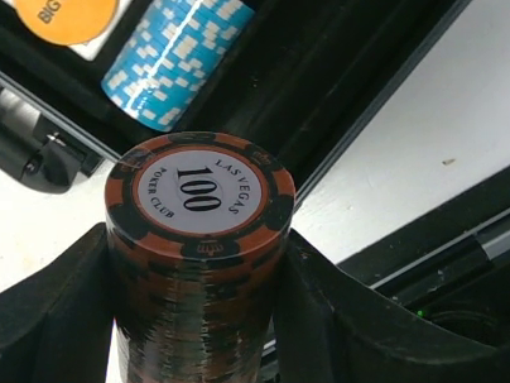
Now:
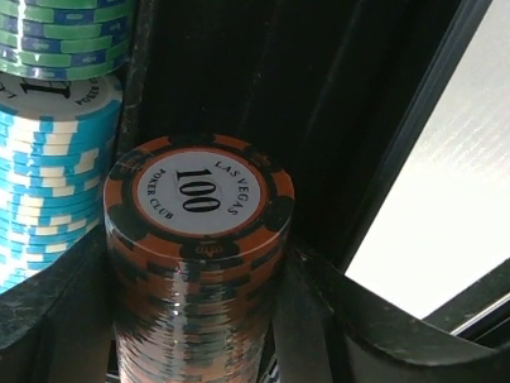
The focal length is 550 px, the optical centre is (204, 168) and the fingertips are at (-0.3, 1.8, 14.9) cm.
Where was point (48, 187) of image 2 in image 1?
[204, 36]
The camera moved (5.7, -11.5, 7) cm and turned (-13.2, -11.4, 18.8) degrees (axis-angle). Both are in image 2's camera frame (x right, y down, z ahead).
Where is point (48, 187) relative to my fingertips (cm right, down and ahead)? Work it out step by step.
In image 1: (204, 36)
Lens distortion: small
With the camera's turn undone = (204, 36) rotated by (13.2, 11.4, -18.8) degrees = (249, -120)
Disparity in y = -120 - 187 = -307 px
Pixels from centre = -120 - 168 = -288 px
Depth = (focal length * move down - pixels from centre * move ahead) / disparity = (550 * (-11.5) - (-288) * 7) / (-307) = (-6325 - (-2016)) / (-307) = -4309 / (-307) = 14.0 cm
Right of the camera = (x - centre x) * depth / focal length = (48 - 204) * 14.0 / 550 = -4.0 cm
Down from the camera = (y - centre y) * depth / focal length = (187 - 168) * 14.0 / 550 = 0.5 cm
From the fingertips = (right, down, depth) - fingertips = (-4.0, 0.5, 14.0) - (-0.3, 1.8, 14.9) = (-3.7, -1.3, -0.9) cm
Between the fingers? maybe
